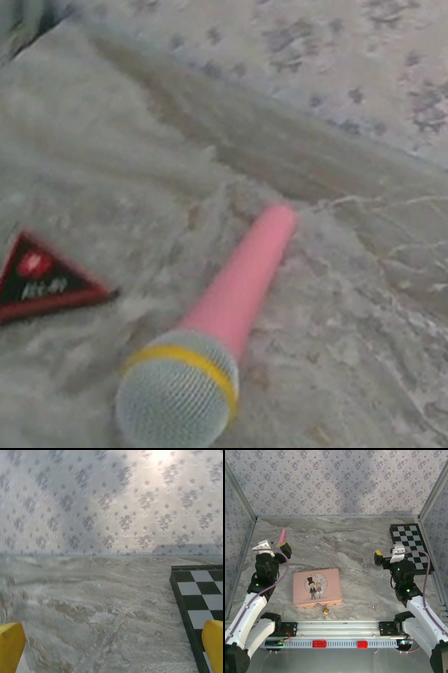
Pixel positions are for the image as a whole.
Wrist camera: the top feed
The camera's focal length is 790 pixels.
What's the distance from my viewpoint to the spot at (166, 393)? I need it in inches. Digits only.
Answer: 13.4
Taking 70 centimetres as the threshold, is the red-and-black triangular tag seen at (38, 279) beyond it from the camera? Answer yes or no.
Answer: No.
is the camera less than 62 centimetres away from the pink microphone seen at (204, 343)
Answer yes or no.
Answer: Yes.
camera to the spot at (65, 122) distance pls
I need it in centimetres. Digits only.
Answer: 52.2
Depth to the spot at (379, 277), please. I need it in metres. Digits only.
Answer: 0.474
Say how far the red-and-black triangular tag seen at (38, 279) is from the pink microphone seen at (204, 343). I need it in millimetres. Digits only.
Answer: 106
